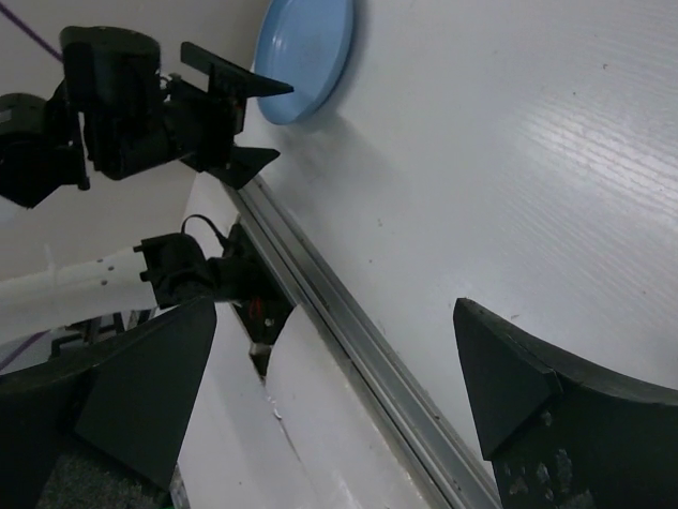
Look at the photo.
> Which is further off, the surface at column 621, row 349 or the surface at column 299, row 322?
the surface at column 299, row 322
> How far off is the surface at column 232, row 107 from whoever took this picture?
426 millimeters
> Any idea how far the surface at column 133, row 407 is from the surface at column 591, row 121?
304 millimeters
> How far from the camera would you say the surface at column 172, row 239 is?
516 millimeters
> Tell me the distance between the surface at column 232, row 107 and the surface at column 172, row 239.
185 millimeters
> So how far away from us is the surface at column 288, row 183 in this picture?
560 millimeters
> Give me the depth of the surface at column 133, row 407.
95 millimeters
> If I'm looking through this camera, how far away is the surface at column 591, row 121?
272 millimeters
